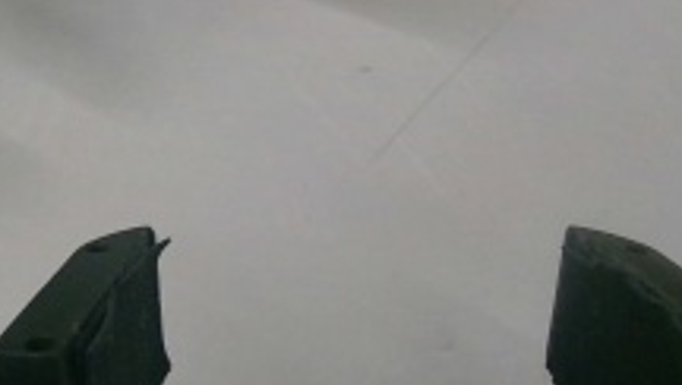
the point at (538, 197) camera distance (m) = 0.202
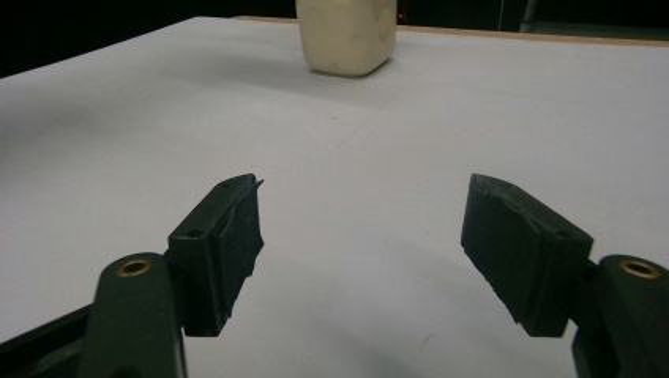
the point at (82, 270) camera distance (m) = 0.177
